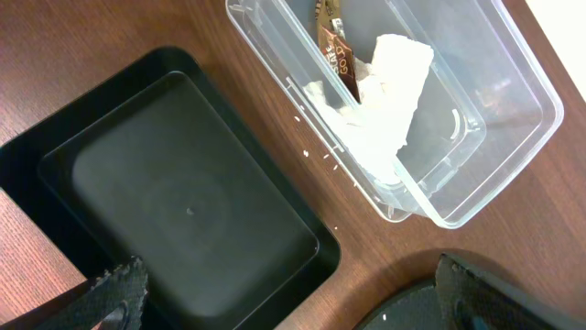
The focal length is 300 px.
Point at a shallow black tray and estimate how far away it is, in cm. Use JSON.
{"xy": [141, 175], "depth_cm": 29.8}
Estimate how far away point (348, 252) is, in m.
0.345
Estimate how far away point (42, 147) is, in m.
0.268
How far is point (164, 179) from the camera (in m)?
0.302
